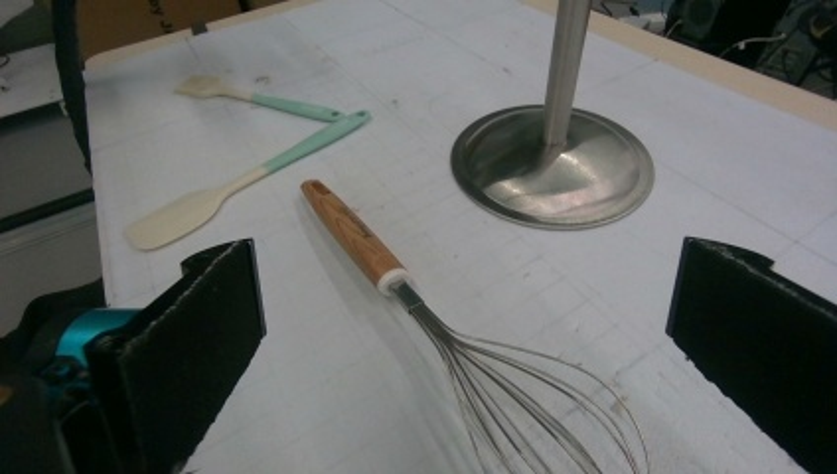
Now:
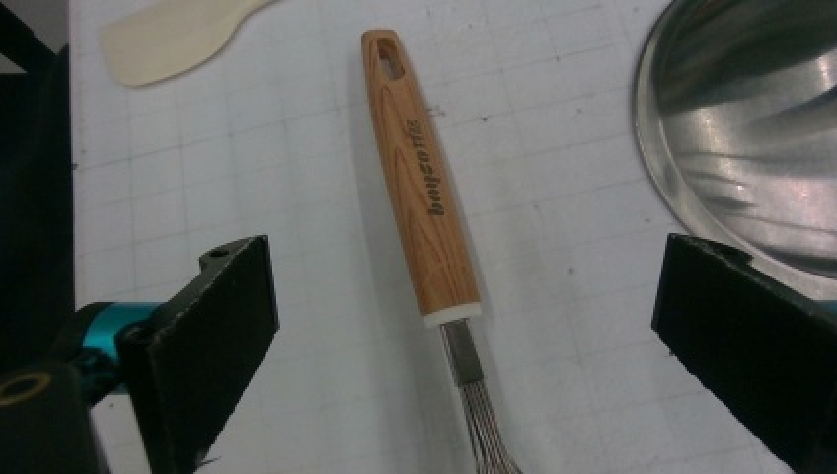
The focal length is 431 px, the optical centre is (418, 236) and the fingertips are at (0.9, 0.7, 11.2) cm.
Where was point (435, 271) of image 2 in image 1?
[376, 259]
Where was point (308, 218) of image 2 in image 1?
[289, 280]
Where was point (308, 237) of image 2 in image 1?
[291, 290]
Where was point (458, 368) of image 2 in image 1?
[404, 299]
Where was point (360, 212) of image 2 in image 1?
[322, 267]
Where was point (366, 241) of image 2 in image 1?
[330, 281]
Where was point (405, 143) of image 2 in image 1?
[340, 214]
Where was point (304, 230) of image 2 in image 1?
[287, 287]
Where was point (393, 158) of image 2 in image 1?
[336, 223]
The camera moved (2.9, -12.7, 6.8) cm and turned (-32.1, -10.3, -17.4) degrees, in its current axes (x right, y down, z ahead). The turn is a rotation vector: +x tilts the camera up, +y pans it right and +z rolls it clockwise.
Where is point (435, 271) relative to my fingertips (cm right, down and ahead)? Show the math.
Match in image 1: (376, 259)
Lens distortion: small
Corrected for the turn = (376, 259) rotated by (32.1, 10.3, 17.4) degrees = (490, -3)
Shift in y = -3 - 271 = -274 px
Pixels from centre = -3 - 236 = -239 px
Depth = (focal length * move down - pixels from centre * move ahead) / shift = (431 * (-12.7) - (-239) * 6.8) / (-274) = (-5473.7 - (-1625.2)) / (-274) = -3848.5 / (-274) = 14.0 cm
Right of the camera = (x - centre x) * depth / focal length = (435 - 418) * 14.0 / 431 = 0.6 cm
Down from the camera = (y - centre y) * depth / focal length = (271 - 236) * 14.0 / 431 = 1.1 cm
Offset = (right, down, depth) - fingertips = (0.6, 1.1, 14.0) - (0.9, 0.7, 11.2) = (-0.3, 0.4, 2.8) cm
Between the fingers? no
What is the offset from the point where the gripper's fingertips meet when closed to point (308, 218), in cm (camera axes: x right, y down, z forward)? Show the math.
Match in image 1: (289, 280)
Lens distortion: small
Corrected for the turn = (289, 280) rotated by (32.1, 10.3, 17.4) degrees = (391, -5)
Shift in y = -5 - 218 = -223 px
Pixels from centre = -5 - 236 = -241 px
Depth = (focal length * move down - pixels from centre * move ahead) / shift = (431 * (-12.7) - (-241) * 6.8) / (-223) = (-5473.7 - (-1638.8)) / (-223) = -3834.9 / (-223) = 17.2 cm
Right of the camera = (x - centre x) * depth / focal length = (308 - 418) * 17.2 / 431 = -4.4 cm
Down from the camera = (y - centre y) * depth / focal length = (218 - 236) * 17.2 / 431 = -0.7 cm
Offset = (right, down, depth) - fingertips = (-4.4, -0.7, 17.2) - (0.9, 0.7, 11.2) = (-5.3, -1.4, 6.0) cm
Between the fingers? no
